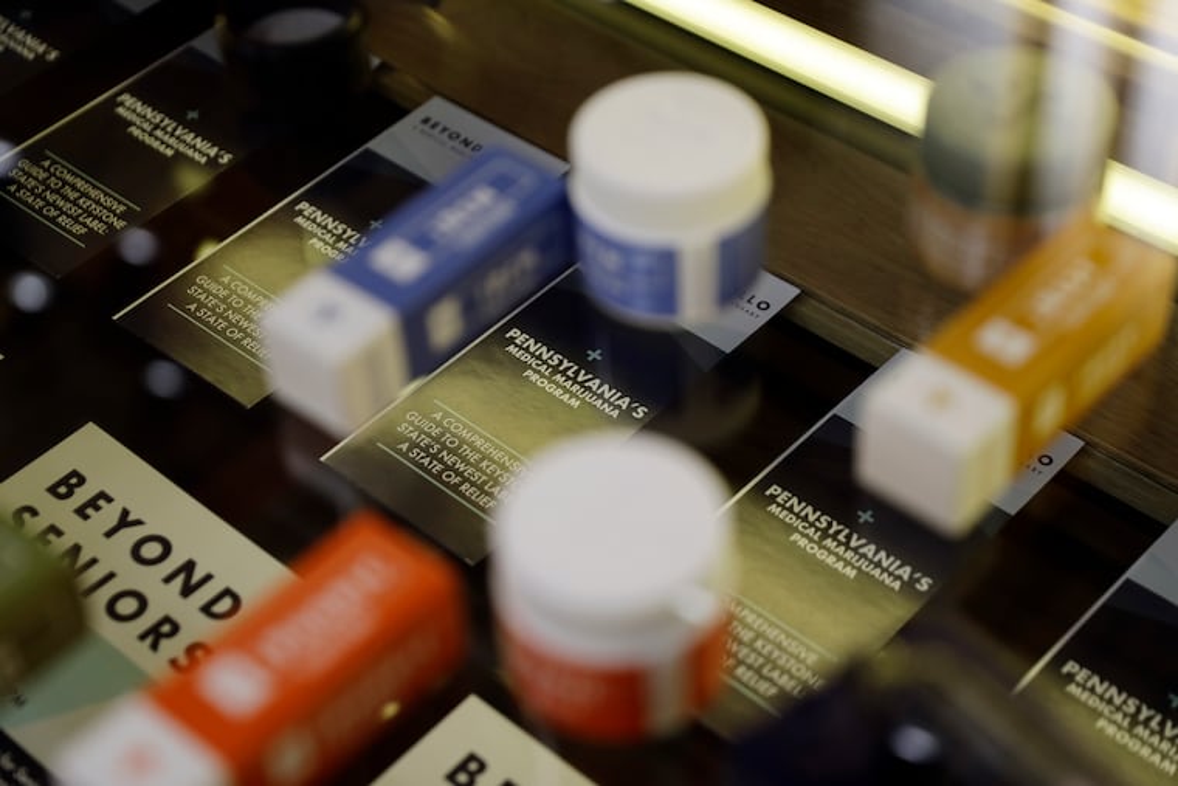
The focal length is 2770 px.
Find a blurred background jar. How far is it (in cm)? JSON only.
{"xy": [1008, 158], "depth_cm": 70.5}
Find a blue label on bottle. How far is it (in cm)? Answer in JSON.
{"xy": [628, 273], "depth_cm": 70.0}
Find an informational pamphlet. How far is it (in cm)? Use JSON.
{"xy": [529, 403], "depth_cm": 81.9}
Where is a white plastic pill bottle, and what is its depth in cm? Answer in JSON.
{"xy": [614, 585], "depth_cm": 61.8}
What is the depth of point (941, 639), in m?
0.763
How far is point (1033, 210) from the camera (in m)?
0.705
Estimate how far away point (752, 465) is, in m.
0.797
